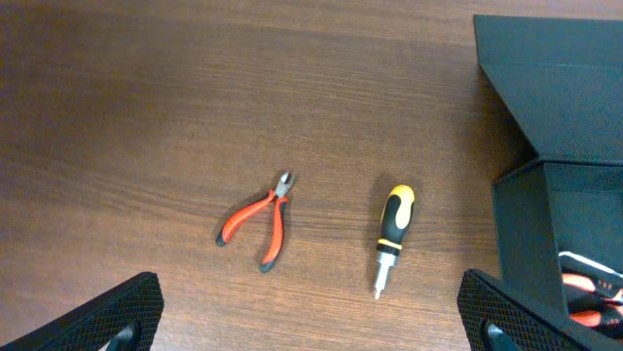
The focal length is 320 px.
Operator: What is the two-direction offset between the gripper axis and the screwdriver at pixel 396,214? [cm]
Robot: right: 8.7 centimetres / down: 10.6 centimetres
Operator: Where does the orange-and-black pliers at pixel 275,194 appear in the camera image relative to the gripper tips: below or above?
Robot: above
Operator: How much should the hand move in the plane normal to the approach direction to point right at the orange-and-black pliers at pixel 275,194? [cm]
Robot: left: 3.9 centimetres / down: 10.1 centimetres
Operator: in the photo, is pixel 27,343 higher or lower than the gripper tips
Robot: lower
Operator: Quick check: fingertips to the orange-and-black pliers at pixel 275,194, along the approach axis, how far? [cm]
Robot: 23.6 centimetres
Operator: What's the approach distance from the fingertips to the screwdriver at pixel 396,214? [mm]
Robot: 203 millimetres
